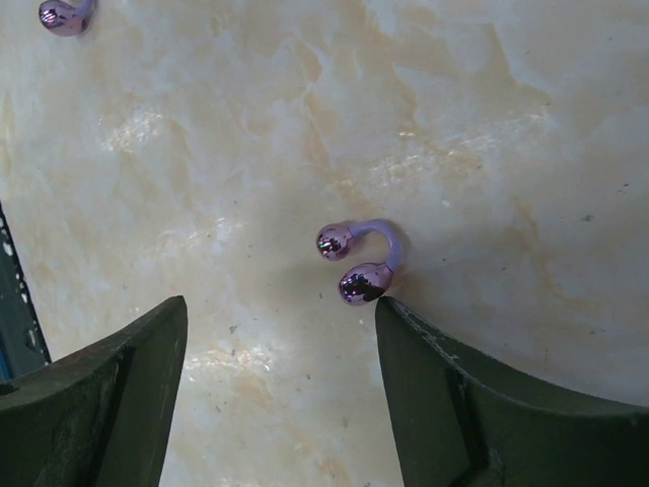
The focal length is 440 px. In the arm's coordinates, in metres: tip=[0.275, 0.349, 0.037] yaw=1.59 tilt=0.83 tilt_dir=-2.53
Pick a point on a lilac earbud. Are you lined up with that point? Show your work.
Lilac earbud: pixel (362, 284)
Where the gripper would land if lowered straight down: (312, 290)
Error right in the image ≈ 0.023 m
Error up in the image ≈ 0.009 m
Image right, in the arm's axes = (cos(yaw), sin(yaw)) = (cos(1.59), sin(1.59)) = (-0.019, 1.000)
Image up, in the arm's axes = (-sin(yaw), cos(yaw)) = (-1.000, -0.019)
Move = error right × image right + error up × image up = 0.023 × (-0.019, 1.000) + 0.009 × (-1.000, -0.019) = (-0.009, 0.023) m
Goal = tip + move = (0.275, 0.349) + (-0.009, 0.023) = (0.266, 0.372) m
Distance to move = √((-0.009)² + 0.023²) = 0.025 m
Lined up (within 0.02 m)? 0.025 ≥ 0.02, so no
